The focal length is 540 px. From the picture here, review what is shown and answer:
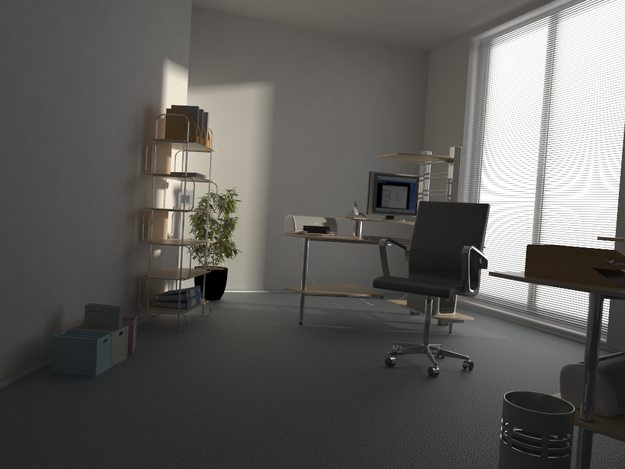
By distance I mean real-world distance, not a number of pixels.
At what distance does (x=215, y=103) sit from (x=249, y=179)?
2.88ft

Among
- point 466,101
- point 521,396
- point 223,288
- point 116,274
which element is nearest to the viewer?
point 521,396

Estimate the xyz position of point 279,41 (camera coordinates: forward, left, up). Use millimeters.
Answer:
(5985, 361, 2129)

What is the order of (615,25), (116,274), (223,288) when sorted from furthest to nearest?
(223,288), (615,25), (116,274)

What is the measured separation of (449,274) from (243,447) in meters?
1.96

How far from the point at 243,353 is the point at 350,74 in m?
3.99

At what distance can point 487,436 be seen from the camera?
7.66 feet

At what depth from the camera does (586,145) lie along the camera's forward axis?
4.65 metres

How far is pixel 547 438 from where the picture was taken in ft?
5.23

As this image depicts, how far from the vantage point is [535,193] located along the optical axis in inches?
197

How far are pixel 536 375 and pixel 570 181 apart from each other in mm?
2162

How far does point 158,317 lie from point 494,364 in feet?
8.43

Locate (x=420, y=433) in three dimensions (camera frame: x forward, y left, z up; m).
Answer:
(2.33, -0.46, -0.85)

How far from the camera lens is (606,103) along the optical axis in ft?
14.7

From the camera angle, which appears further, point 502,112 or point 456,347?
point 502,112

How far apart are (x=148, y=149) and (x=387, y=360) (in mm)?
2358

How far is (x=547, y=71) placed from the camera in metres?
5.06

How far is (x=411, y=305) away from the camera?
15.7 feet

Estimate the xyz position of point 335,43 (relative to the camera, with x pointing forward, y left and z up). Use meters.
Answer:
(6.22, -0.27, 2.20)

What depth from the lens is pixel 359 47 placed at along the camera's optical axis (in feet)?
20.8

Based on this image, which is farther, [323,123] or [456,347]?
[323,123]

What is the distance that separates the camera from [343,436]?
2.24 m

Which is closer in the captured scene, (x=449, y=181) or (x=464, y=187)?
(x=449, y=181)
